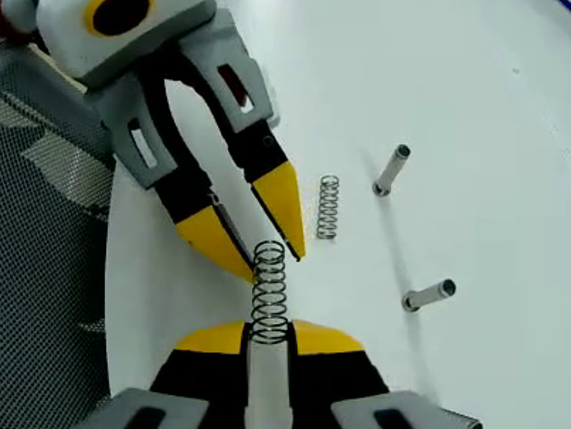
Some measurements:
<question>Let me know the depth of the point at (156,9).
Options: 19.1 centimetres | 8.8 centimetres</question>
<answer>8.8 centimetres</answer>
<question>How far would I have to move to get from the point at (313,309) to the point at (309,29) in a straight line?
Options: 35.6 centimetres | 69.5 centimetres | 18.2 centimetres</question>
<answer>35.6 centimetres</answer>
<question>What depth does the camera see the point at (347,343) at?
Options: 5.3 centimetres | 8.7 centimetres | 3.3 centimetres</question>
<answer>8.7 centimetres</answer>
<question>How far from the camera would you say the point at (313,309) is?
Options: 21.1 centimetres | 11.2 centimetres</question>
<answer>21.1 centimetres</answer>
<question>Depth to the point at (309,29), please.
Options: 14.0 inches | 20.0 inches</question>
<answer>14.0 inches</answer>
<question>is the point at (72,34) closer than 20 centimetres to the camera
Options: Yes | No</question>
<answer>Yes</answer>
